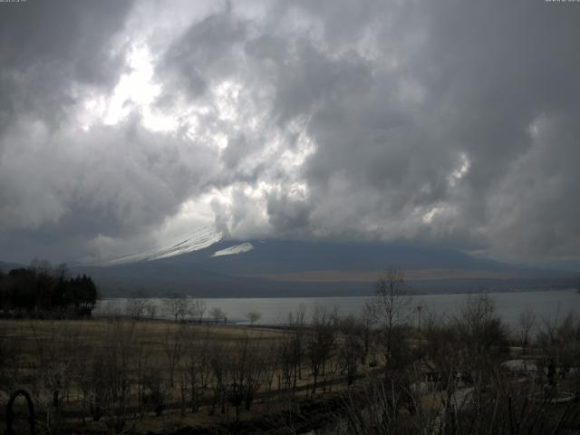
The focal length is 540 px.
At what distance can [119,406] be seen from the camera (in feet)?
110

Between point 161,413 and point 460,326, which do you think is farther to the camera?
point 460,326

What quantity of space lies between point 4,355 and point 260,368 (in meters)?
18.5

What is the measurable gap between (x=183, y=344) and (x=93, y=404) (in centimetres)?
1941

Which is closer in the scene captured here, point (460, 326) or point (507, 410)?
point (507, 410)

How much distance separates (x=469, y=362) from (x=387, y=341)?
3353 centimetres

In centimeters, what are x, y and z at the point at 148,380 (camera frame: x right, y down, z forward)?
(-1017, 1166, 3875)

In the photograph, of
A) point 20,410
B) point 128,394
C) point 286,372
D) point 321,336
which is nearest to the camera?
point 20,410

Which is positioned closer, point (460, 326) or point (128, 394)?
point (128, 394)

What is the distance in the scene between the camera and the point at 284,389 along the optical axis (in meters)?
45.1

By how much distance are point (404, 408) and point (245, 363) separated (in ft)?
46.3

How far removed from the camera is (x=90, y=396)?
111 feet

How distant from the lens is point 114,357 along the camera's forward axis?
32.9 metres

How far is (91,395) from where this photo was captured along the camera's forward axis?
34.2m

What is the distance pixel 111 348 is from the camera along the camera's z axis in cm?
3588

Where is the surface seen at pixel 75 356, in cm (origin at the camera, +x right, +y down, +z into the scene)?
(-1433, 930, 3616)

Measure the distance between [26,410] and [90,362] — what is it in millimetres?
8249

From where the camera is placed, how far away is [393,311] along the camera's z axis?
6475 centimetres

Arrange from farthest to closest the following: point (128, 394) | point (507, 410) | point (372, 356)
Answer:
point (372, 356) > point (128, 394) > point (507, 410)

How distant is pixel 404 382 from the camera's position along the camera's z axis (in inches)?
1027

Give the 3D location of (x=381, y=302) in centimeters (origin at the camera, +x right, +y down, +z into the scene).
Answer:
(1134, 1055, 6731)

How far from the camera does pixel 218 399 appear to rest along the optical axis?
4141 centimetres

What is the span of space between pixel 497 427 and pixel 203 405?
3501cm
